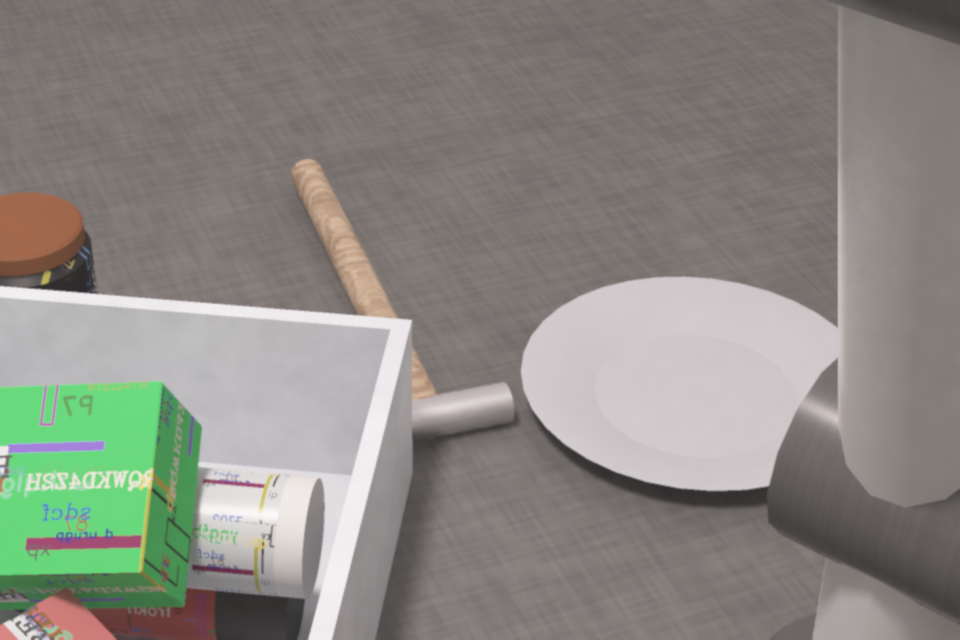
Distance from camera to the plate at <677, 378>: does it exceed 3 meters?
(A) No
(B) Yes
A

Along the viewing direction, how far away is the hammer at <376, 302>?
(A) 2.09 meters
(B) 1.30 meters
B

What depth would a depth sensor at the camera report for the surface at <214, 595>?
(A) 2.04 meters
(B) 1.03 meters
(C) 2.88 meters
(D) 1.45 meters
B

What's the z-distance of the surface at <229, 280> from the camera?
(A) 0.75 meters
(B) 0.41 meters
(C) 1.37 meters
C

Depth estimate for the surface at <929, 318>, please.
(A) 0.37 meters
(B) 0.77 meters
B

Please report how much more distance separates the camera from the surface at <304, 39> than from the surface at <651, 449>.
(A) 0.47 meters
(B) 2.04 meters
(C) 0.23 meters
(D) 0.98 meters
A

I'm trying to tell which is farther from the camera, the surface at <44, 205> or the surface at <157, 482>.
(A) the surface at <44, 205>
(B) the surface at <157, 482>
A

